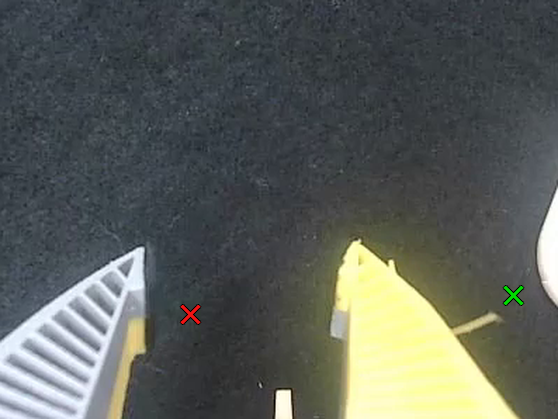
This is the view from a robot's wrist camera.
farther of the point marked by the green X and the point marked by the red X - The point marked by the green X.
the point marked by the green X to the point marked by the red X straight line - 9cm.
